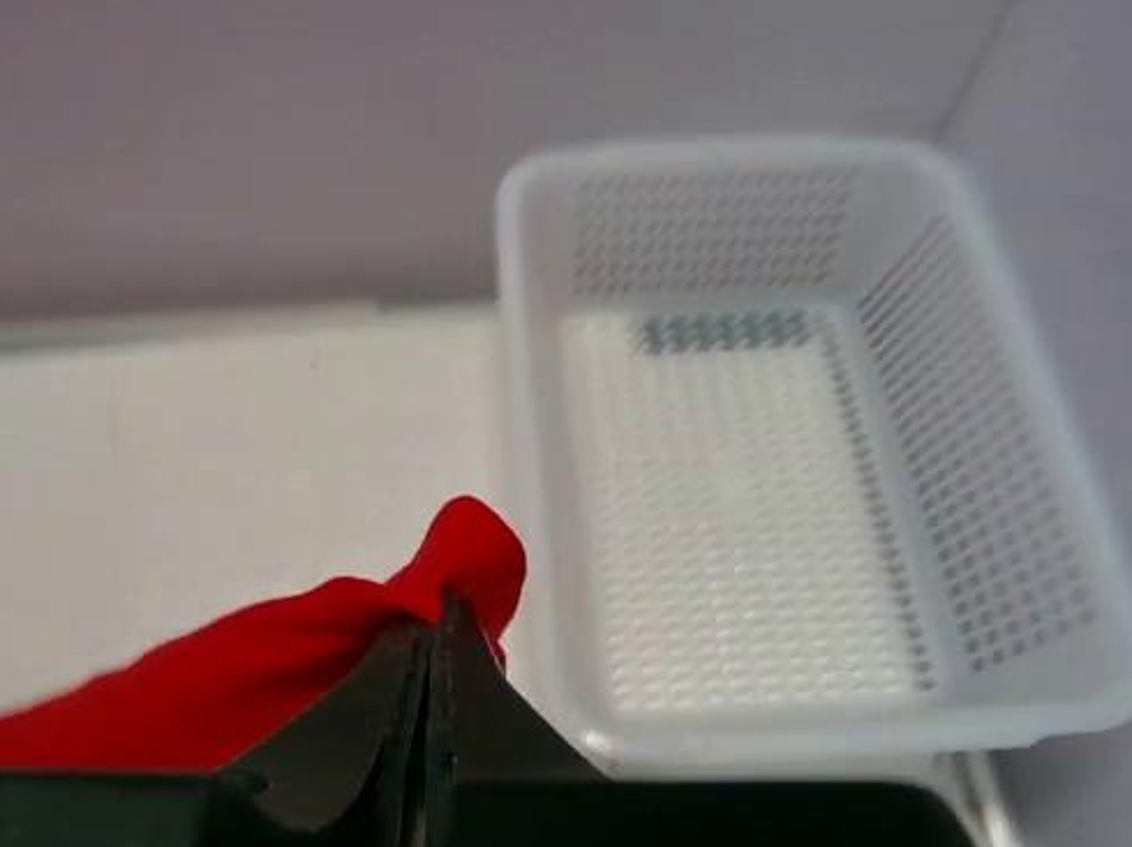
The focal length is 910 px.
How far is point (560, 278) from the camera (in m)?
0.570
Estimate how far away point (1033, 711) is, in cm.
36.9
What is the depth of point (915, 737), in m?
0.377
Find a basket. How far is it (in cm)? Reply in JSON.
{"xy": [816, 529], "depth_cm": 52.8}
